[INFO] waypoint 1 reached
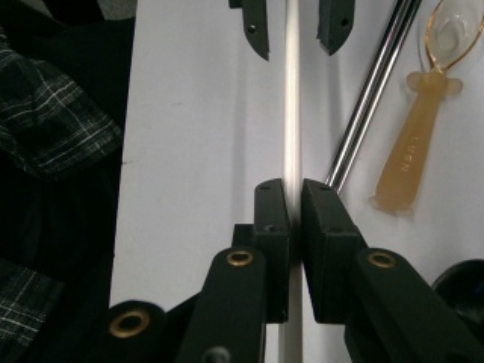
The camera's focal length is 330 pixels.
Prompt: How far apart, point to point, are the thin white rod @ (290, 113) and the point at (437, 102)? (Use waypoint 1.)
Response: ~0.107 meters

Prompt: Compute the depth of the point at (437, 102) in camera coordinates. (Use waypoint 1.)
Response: 0.161 meters, roughly.

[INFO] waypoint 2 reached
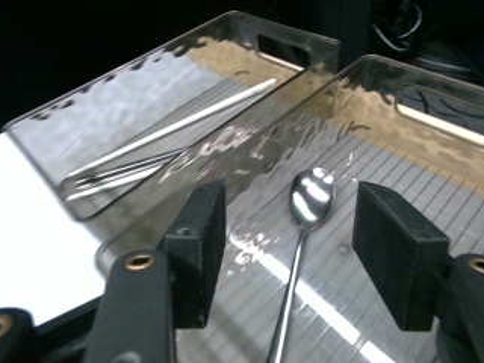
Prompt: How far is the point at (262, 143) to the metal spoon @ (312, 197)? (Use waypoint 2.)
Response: 0.055 meters

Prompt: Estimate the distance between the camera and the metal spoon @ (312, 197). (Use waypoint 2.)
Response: Maybe 0.246 meters.

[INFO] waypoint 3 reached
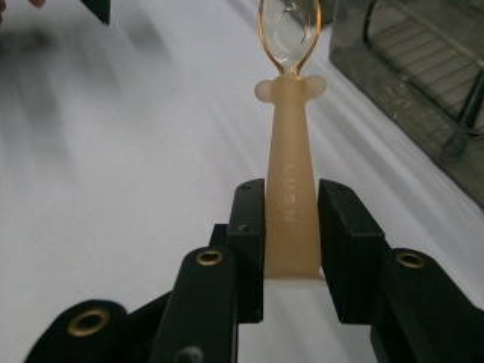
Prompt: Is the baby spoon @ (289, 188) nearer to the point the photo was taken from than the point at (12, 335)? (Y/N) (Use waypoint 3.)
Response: Y.

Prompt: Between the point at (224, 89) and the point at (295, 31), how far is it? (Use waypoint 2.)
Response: Somewhere around 0.116 meters.

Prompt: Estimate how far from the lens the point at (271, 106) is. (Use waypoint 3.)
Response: I'd say 0.205 meters.

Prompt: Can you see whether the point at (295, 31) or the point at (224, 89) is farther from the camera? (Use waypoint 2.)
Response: The point at (224, 89), it's more distant.

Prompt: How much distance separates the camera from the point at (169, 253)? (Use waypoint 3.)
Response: Roughly 0.165 meters.

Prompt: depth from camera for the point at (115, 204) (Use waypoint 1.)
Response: Maybe 0.288 meters.

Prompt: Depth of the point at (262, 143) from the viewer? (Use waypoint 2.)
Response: Estimated at 0.244 meters.

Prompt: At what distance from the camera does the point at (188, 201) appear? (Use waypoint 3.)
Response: Looks like 0.178 meters.

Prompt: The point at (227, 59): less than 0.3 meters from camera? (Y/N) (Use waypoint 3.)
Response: Y.

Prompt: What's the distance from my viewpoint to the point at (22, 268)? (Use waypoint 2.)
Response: I'd estimate 0.278 meters.

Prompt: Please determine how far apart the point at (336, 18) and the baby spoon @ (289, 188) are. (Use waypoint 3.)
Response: Roughly 0.151 meters in a straight line.

